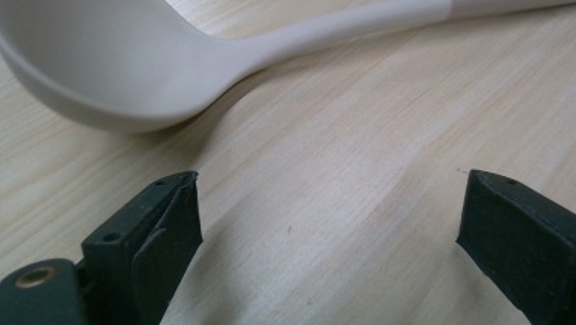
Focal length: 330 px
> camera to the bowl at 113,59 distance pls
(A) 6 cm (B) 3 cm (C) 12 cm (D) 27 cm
(C)
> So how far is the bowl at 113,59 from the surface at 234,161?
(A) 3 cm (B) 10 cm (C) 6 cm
(C)
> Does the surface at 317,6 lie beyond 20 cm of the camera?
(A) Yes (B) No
(B)
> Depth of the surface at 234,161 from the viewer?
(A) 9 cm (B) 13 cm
(B)
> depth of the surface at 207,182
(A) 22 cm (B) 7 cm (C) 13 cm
(C)
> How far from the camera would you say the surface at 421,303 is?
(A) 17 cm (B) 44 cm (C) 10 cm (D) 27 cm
(C)
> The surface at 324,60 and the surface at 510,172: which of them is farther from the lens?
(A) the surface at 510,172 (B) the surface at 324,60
(B)
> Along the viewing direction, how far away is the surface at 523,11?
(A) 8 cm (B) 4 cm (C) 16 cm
(C)
